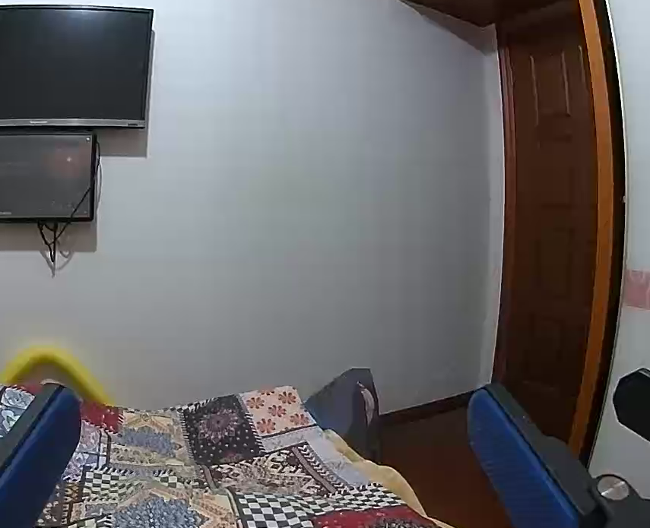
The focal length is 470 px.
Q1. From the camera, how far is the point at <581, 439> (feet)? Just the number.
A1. 3.9

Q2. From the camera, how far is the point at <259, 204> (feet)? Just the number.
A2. 5.6

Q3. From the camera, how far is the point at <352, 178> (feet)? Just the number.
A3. 6.2

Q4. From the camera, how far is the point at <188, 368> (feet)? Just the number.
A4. 5.4

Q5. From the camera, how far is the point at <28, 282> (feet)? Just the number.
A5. 4.4

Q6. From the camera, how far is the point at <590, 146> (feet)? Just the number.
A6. 5.7

